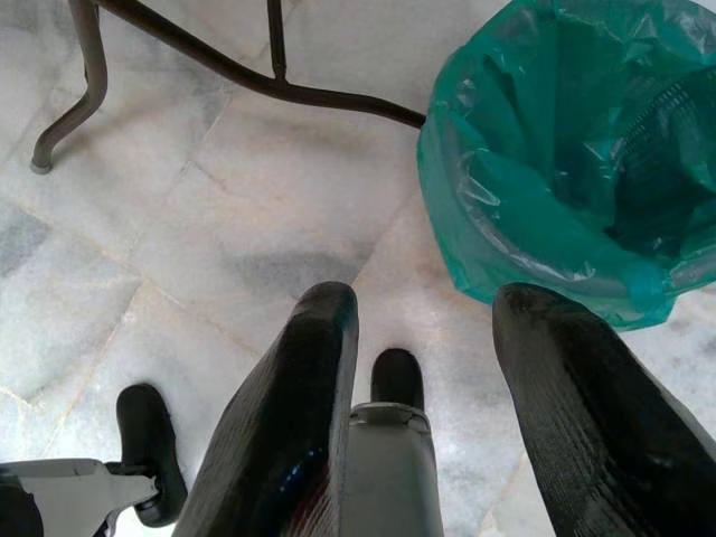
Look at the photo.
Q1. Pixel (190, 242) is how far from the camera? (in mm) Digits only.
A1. 682

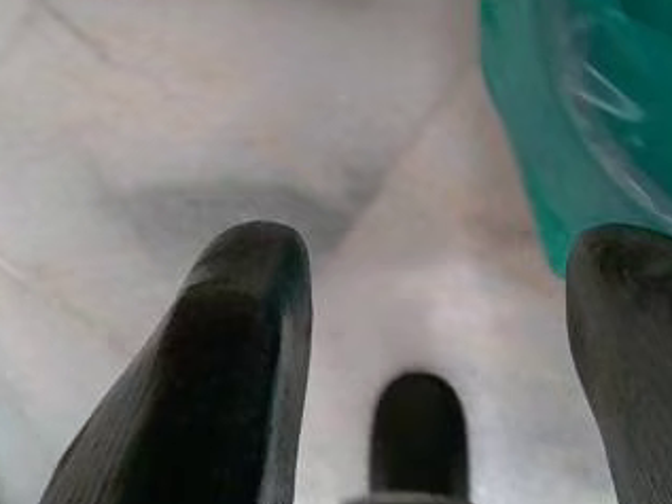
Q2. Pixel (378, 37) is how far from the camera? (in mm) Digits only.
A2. 663

